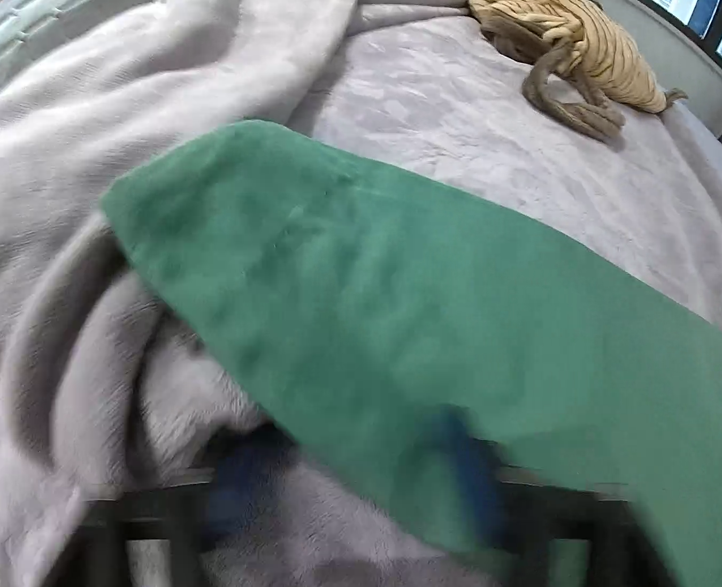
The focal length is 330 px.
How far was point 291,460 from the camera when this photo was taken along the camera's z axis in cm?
10.4

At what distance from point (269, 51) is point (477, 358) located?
0.265 m

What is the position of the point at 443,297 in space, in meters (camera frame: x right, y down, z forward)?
(0.034, 0.001, 0.134)

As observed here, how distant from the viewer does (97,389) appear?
0.219ft

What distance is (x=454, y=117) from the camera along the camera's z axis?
225 mm

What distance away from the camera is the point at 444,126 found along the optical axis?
0.710ft

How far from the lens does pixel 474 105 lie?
24.4 cm

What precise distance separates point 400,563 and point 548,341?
4.42 inches

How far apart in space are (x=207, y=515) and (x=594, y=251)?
239 mm

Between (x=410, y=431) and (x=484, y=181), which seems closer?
(x=410, y=431)

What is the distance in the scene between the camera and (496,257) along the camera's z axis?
0.151m

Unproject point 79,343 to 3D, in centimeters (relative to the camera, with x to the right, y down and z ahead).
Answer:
(-8.4, 1.2, 7.1)

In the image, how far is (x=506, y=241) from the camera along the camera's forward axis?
157 mm

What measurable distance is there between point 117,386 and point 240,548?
0.232 ft

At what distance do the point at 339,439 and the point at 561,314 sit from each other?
11.8 centimetres

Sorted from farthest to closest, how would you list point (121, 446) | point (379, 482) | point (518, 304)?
point (518, 304) → point (379, 482) → point (121, 446)

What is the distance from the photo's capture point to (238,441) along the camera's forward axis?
0.088 m

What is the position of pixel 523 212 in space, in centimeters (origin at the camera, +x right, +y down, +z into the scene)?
(10.0, -5.2, 18.2)

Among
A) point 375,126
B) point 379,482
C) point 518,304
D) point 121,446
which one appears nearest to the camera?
point 121,446

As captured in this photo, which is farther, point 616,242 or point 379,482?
point 616,242

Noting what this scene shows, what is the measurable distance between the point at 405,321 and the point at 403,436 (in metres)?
0.043

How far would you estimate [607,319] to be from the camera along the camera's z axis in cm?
14.0

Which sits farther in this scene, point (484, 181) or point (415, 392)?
point (484, 181)
